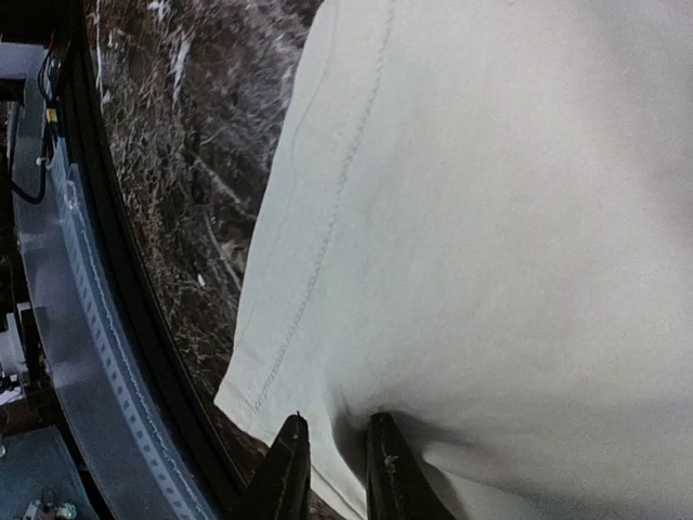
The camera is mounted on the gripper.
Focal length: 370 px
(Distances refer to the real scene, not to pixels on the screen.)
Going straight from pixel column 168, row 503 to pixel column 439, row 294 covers 10.0 inches.
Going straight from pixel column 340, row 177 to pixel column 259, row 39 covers 2.2 inches.
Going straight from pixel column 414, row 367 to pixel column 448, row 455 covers 1.1 inches.
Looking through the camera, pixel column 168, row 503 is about 8.2 inches away.
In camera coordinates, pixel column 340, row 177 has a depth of 3.7 inches.
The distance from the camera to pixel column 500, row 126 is 2.7 inches.
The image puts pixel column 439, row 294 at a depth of 3.3 inches.
